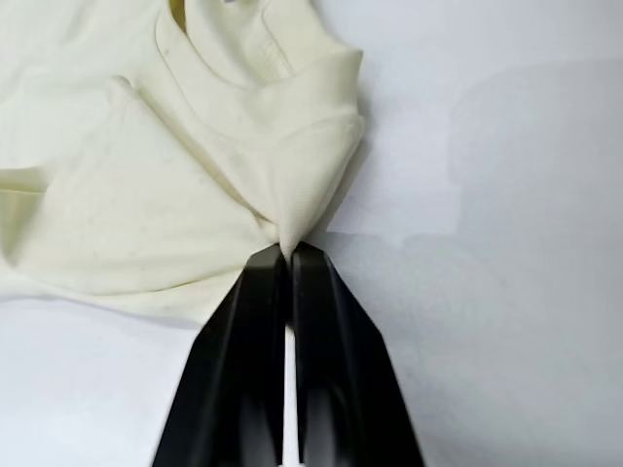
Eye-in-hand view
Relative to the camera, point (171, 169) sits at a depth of 122 millimeters.
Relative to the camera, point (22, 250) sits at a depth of 157 millimeters.
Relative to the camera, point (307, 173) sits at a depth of 89 millimeters.
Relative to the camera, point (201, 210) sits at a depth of 112 millimeters.
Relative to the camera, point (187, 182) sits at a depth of 117 millimeters.
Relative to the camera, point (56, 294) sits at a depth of 146 millimeters.
